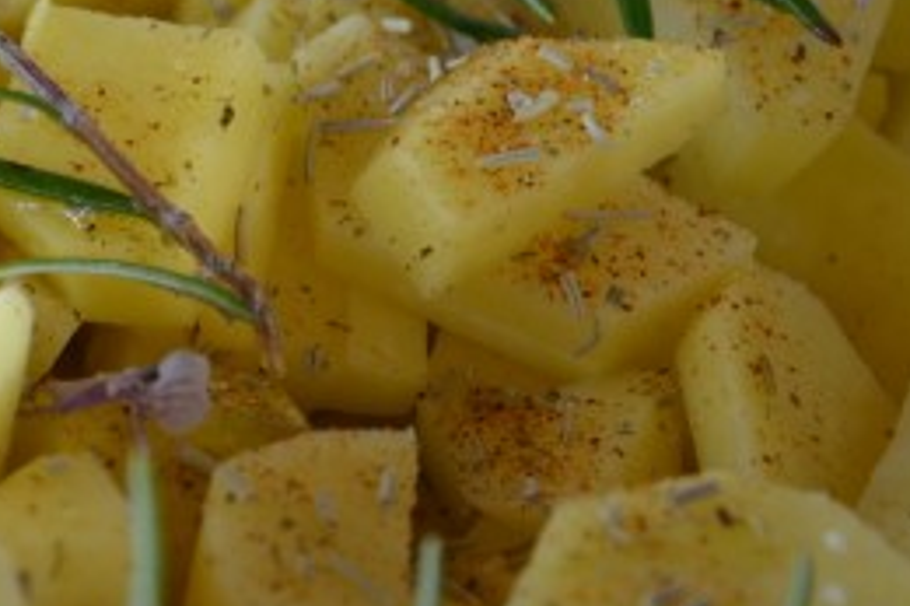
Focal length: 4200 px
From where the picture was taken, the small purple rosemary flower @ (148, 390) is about 348 mm away.
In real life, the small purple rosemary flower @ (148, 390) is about 14 mm long.
